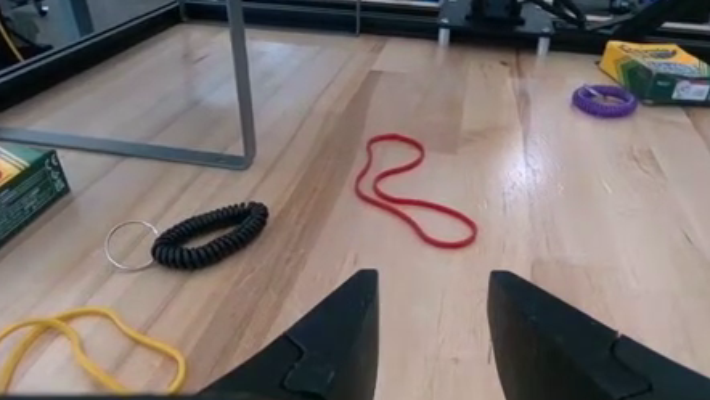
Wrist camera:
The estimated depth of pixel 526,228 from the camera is 28 cm.
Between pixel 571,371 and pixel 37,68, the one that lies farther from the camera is pixel 37,68.
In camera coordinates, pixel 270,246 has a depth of 27 cm.
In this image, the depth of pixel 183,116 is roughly 40 cm.
